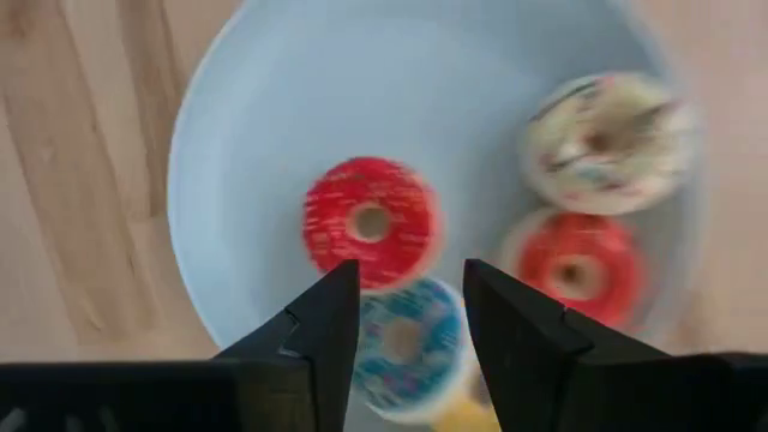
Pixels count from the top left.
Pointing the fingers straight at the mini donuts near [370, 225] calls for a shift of 1.5 cm left and 0.4 cm up.
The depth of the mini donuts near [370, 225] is 13.9 cm.
